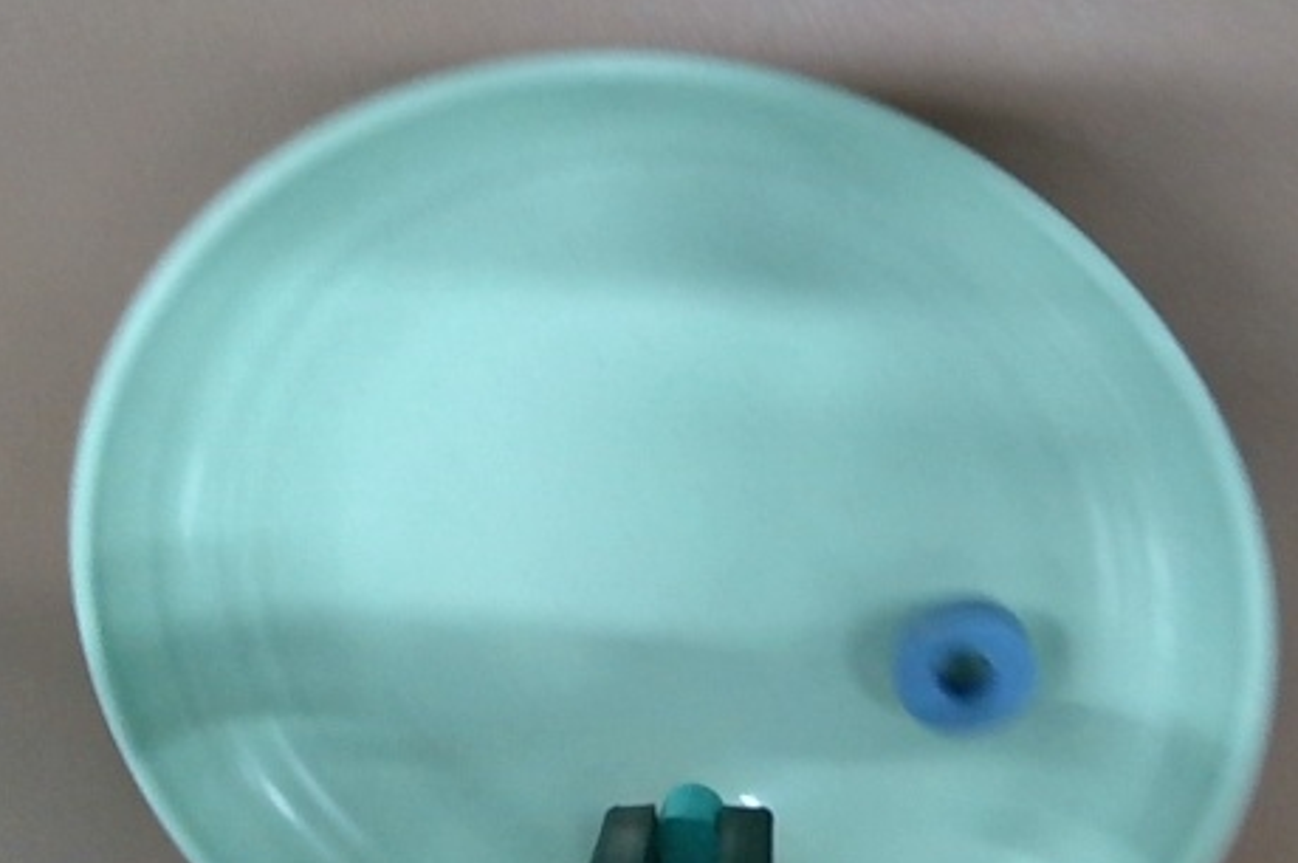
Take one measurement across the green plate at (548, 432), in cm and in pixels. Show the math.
Actual span ≈ 18.8 cm
Edges: (73, 504), (1261, 540)
Span in pixels = √((1261 − 73)² + (540 − 504)²) = 1189 px
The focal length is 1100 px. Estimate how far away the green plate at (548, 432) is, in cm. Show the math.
Depth = focal length × actual span / span in pixels = 1100 × 18.8 / 1189 = 17.4 cm
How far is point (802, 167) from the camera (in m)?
0.162
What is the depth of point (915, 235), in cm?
16.5
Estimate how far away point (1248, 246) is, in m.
0.173
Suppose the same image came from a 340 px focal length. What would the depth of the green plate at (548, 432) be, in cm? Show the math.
Depth = focal length × actual span / span in pixels = 340 × 18.8 / 1189 = 5.4 cm
